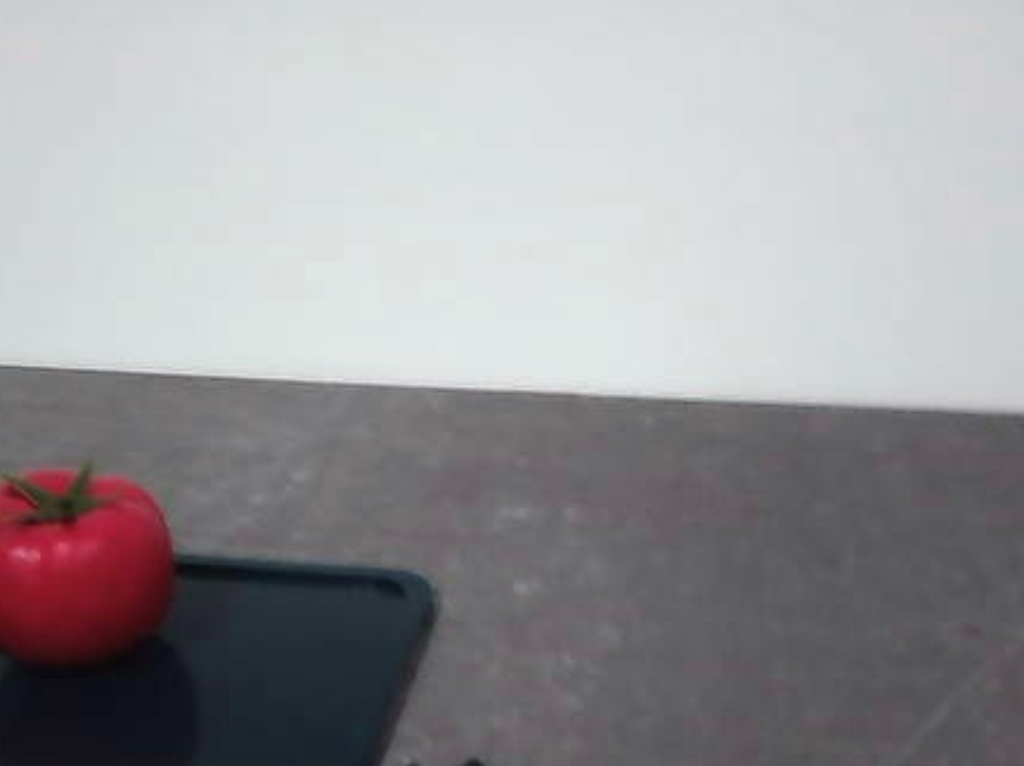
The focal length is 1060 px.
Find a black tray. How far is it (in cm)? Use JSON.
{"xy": [254, 710], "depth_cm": 38.8}
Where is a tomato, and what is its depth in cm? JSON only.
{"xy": [65, 552], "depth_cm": 38.0}
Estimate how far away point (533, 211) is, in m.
0.672
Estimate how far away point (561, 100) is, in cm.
64.3
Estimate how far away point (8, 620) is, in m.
0.385
